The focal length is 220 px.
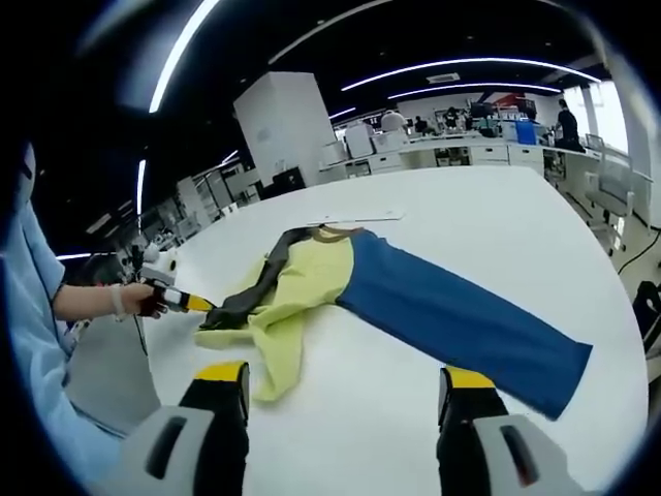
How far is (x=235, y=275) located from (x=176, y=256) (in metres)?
0.945

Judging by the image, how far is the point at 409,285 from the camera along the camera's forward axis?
28.4 cm

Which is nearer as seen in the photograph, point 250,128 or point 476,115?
point 250,128

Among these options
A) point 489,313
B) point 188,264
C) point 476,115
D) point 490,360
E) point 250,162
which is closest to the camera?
point 490,360

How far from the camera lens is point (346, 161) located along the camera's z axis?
2522 mm

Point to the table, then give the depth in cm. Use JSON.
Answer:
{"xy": [496, 206], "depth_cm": 40.0}

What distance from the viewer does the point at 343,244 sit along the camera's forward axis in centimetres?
44.4

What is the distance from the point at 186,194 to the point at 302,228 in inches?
234.54

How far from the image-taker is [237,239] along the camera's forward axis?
2.710 feet

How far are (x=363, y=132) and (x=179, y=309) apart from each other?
8.494 ft

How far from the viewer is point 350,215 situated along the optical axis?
606 mm

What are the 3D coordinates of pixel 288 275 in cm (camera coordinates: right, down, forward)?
(-9.4, 1.9, 38.2)

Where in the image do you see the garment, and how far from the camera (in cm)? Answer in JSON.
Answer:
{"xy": [305, 273], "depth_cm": 38.4}

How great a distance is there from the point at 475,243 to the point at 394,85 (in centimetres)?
652.5

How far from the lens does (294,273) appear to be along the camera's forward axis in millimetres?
384

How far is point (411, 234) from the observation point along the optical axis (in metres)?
0.408

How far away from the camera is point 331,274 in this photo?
1.182 feet

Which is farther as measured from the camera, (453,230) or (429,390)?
(453,230)

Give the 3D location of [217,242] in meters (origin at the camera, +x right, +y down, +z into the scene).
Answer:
(-0.597, -0.108, 0.928)

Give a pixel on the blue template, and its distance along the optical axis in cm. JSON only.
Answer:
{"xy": [461, 315], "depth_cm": 21.2}

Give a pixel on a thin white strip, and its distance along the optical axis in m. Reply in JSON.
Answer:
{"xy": [352, 220], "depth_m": 0.565}
